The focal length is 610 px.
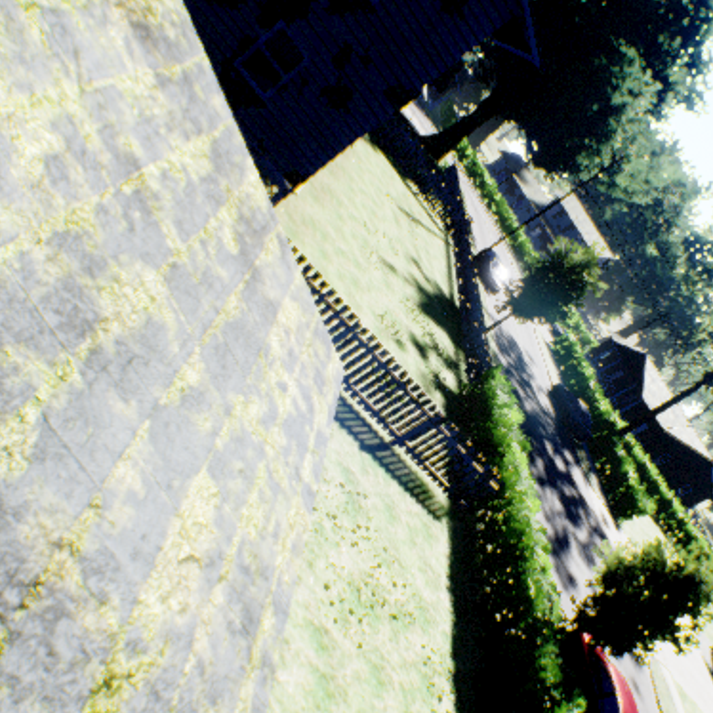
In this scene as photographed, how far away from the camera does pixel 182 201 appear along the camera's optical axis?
3155mm

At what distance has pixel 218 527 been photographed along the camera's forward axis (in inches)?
103

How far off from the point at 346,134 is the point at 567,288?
1801 centimetres

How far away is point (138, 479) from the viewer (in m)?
2.25

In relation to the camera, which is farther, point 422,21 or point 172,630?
point 422,21

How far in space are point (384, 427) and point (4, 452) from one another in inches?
552

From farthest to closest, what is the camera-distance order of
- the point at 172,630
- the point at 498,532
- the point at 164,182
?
the point at 498,532, the point at 164,182, the point at 172,630

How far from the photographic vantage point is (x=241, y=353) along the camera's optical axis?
330 cm

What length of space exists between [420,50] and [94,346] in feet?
48.8

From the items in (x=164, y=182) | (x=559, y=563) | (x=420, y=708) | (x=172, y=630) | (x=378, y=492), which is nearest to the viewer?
(x=172, y=630)

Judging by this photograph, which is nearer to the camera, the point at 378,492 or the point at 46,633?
the point at 46,633

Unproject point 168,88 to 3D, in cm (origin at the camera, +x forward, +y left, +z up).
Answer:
(337, 93, 137)

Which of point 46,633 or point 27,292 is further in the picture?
point 27,292

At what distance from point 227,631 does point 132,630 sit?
0.56m

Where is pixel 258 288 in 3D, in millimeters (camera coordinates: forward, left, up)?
(3759, 551, 394)

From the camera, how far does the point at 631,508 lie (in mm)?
34397

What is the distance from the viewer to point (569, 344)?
51.2 m

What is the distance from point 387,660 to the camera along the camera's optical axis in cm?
1074

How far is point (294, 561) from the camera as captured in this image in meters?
3.20

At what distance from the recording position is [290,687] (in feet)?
28.7

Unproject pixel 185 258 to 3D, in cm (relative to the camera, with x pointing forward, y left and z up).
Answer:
(303, 77, 45)

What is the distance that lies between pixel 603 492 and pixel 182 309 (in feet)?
123

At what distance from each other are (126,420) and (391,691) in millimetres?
9908
